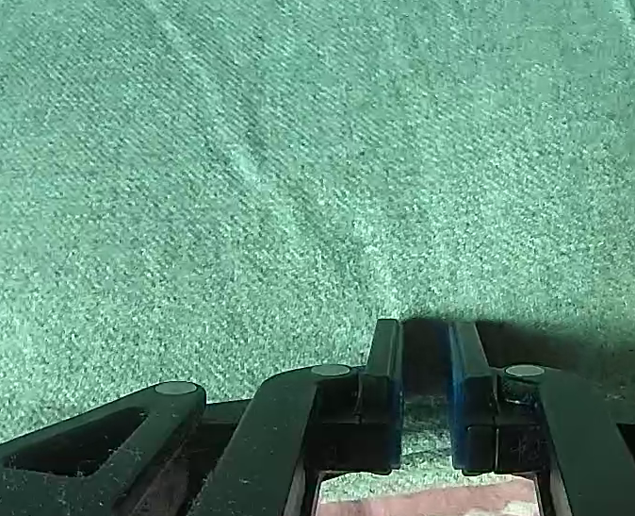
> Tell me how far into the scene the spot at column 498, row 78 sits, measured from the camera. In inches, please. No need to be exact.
7 inches.
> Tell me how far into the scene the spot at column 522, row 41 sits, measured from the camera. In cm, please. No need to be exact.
20 centimetres.
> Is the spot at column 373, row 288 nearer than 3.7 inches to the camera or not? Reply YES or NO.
NO.
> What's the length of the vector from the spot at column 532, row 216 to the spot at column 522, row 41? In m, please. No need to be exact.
0.06 metres.
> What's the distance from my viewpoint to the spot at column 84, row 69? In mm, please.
206 millimetres.
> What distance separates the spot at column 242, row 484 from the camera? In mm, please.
76 millimetres.
